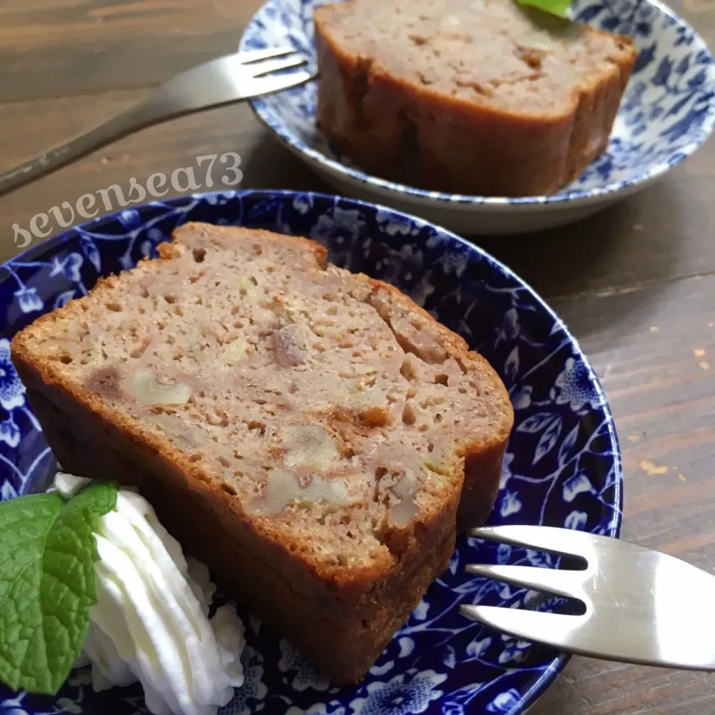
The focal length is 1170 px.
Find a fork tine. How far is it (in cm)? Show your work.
Location: (541, 539)
Opposite edges: (471, 532), (609, 539)
Size in pixels = √((609 - 471)² + (539 - 532)²) = 138 px
Real size ≈ 2.4 cm
Distance = focal length · real size / size in pixels = 1170 · 2.4 / 138 = 20.3 cm
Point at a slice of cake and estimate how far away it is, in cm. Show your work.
Location: (276, 428)
Opposite edges: (71, 302), (451, 540)
Size in pixels = √((451 - 71)² + (540 - 302)²) = 448 px
Real size ≈ 8.0 cm
Distance = focal length · real size / size in pixels = 1170 · 8.0 / 448 = 20.9 cm
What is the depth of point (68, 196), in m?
0.29
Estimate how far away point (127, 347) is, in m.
0.22
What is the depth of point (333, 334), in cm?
22.4
